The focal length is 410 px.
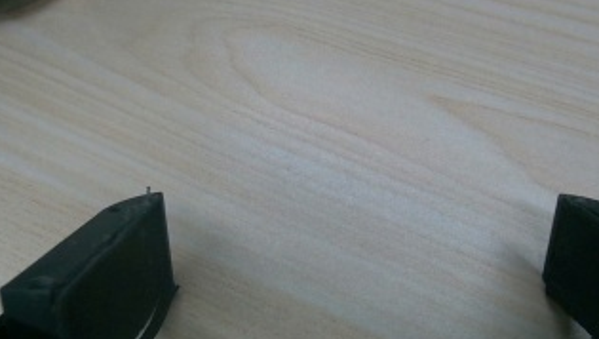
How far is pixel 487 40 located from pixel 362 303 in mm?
95

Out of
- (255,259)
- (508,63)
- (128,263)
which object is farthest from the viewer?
(508,63)

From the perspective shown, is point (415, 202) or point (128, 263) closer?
point (128, 263)

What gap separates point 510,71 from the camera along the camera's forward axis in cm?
12.7

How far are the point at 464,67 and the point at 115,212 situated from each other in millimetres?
108

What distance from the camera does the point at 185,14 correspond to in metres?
0.146

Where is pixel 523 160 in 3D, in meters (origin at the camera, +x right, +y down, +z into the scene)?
(0.062, -0.002, 0.111)

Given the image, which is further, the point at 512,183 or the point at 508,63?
the point at 508,63

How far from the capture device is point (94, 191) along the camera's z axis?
11.3 centimetres

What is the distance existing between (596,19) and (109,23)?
0.166 metres

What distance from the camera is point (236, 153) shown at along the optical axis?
0.383 feet

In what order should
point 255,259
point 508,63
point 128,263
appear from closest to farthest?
point 128,263 < point 255,259 < point 508,63

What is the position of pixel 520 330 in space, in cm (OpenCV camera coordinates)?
(5.0, 3.6, 8.9)

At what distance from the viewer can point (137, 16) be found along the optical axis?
147 millimetres

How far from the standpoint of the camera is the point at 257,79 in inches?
5.11

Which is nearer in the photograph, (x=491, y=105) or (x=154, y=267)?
(x=154, y=267)

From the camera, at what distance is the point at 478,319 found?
0.091m

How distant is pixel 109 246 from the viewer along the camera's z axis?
0.208 ft

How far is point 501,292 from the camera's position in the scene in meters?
0.094

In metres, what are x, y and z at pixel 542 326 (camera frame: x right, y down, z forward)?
(0.055, 0.036, 0.089)

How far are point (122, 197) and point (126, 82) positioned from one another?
0.040m

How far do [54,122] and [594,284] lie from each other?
14.1cm
